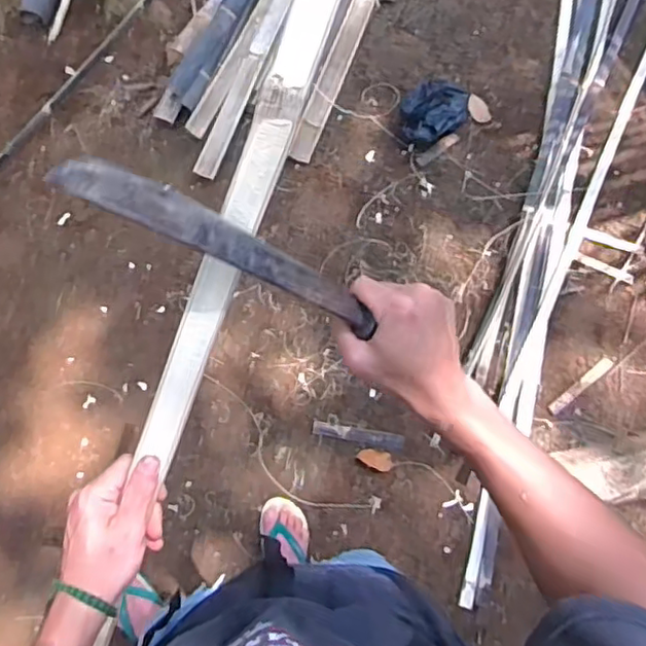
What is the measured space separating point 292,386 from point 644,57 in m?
1.377

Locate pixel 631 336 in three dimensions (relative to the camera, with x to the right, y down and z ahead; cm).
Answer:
(75.5, 3.1, 164.2)

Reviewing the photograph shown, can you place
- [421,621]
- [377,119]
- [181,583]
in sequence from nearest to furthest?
[421,621], [181,583], [377,119]

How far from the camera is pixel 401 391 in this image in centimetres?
51.2

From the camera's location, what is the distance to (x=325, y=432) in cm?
152.4

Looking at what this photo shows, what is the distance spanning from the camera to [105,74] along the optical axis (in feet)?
5.910

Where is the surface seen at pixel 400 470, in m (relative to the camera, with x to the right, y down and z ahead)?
(0.175, 0.336, 1.515)

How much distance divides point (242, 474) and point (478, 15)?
1.448m

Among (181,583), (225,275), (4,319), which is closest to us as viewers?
(225,275)

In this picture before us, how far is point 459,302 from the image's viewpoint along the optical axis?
163.1cm

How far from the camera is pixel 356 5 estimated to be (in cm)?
182.3

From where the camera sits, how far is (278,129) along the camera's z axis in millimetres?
451

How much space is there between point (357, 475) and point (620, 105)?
1247mm

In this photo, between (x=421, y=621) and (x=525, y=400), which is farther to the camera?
(x=525, y=400)

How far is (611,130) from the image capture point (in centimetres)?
178.5

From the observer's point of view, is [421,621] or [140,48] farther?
[140,48]

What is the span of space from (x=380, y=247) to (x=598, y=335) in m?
0.575

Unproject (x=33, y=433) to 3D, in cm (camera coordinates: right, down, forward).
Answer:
(-68.3, 25.9, 149.6)

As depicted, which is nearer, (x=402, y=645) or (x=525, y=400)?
(x=402, y=645)

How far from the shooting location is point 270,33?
67.62 inches

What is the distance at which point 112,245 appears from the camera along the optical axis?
1.630 m

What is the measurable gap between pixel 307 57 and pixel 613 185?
1.543 meters

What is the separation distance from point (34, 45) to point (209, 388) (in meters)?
1.140
